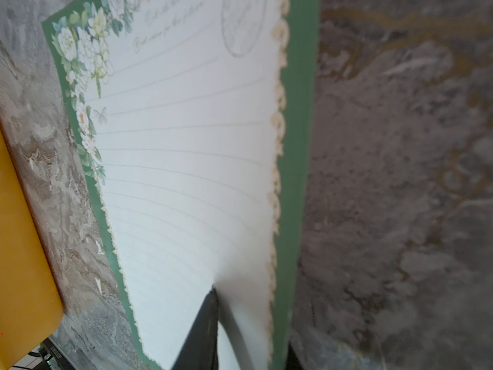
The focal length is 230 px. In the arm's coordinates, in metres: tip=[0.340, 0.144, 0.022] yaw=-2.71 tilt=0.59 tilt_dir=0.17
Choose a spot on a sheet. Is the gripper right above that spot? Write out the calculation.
Sheet: pixel (189, 134)
Where the gripper would land: (252, 288)
Gap right in the picture: about -0.027 m
Gap up in the picture: about 0.064 m
Picture right, in the arm's axes = (cos(yaw), sin(yaw)) = (cos(-2.71), sin(-2.71)) = (-0.908, -0.418)
Picture up, in the arm's axes = (-sin(yaw), cos(yaw)) = (0.418, -0.908)
Move = gap right * picture right + gap up * picture up = -0.027 * (-0.908, -0.418) + 0.064 * (0.418, -0.908) = (0.051, -0.047) m
Target = tip + move = (0.340, 0.144) + (0.051, -0.047) = (0.391, 0.097) m
Distance to move = sqrt(0.051^2 + (-0.047)^2) = 0.069 m
Lined up (within 0.02 m)? 0.069 >= 0.02, so no
